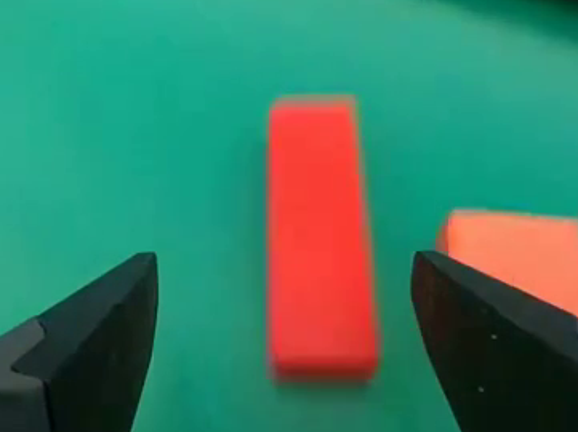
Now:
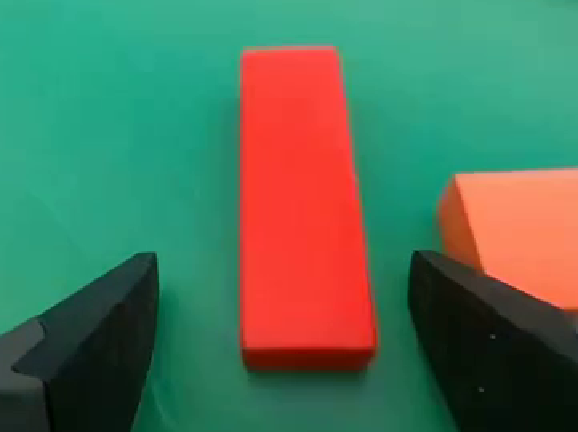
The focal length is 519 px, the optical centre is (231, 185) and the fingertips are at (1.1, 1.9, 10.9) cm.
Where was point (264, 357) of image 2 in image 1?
[288, 368]
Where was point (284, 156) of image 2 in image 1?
[306, 197]
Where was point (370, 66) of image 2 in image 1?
[383, 110]
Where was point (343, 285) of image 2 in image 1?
[354, 308]
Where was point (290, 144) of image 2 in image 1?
[311, 187]
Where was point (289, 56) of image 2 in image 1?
[311, 106]
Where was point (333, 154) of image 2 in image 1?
[348, 195]
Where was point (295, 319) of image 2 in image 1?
[315, 337]
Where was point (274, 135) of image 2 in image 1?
[298, 177]
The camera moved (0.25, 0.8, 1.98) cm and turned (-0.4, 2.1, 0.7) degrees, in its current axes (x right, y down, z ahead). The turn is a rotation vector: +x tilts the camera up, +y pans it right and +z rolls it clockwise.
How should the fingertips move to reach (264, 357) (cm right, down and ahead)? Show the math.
In image 1: (288, 368)
Lens distortion: small
Corrected for the turn = (288, 368) rotated by (0.4, -2.1, -0.7) degrees = (271, 363)
Shift in x = 271 - 264 = 7 px, too small to triangulate
Depth ≈ 9.7 cm
Right of the camera = (x - centre x) · depth / focal length = (264 - 231) · 9.7 / 519 = 0.6 cm
Down from the camera = (y - centre y) · depth / focal length = (357 - 185) · 9.7 / 519 = 3.2 cm
From the fingertips = (right, down, depth) - fingertips = (0.6, 3.2, 9.7) - (1.1, 1.9, 10.9) = (-0.5, 1.3, -1.2) cm
If I closed now, would that point be between the fingertips? yes
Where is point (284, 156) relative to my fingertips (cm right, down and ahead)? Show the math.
In image 1: (306, 197)
Lens distortion: small
Corrected for the turn = (306, 197) rotated by (0.4, -2.1, -0.7) degrees = (287, 193)
Shift in y = 193 - 156 = 37 px
Pixels from centre = 193 - 185 = 8 px
Depth = (focal length · move down - pixels from centre · move ahead) / shift = (519 · 0.8 - 8 · 1.98) / 37 = (415.2 - 15.84) / 37 = 399.36 / 37 = 10.8 cm
Right of the camera = (x - centre x) · depth / focal length = (284 - 231) · 10.8 / 519 = 1.1 cm
Down from the camera = (y - centre y) · depth / focal length = (156 - 185) · 10.8 / 519 = -0.6 cm
From the fingertips = (right, down, depth) - fingertips = (1.1, -0.6, 10.8) - (1.1, 1.9, 10.9) = (0.0, -2.5, -0.1) cm
If I closed now, would that point be between the fingertips? no
